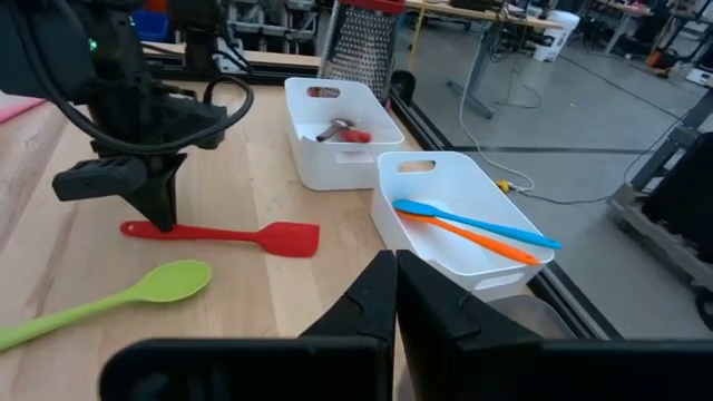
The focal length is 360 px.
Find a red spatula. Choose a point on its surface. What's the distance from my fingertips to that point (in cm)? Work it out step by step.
Where the fingertips would meet: pixel (392, 264), depth ≈ 10.9 cm
Red spatula: pixel (223, 233), depth ≈ 40.1 cm
Forward = object depth - fingertip depth = 40.1 - 10.9 = 29.2 cm
Right of the fingertips ≈ -16.0 cm
Down from the fingertips ≈ 1.5 cm
Straight-line distance = √(forward² + right² + down²) = √(29.2² + (-16.0)² + 1.5²) = 33.3 cm
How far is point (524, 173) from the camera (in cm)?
239.2
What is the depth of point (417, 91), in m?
3.177
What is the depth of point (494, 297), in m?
0.367
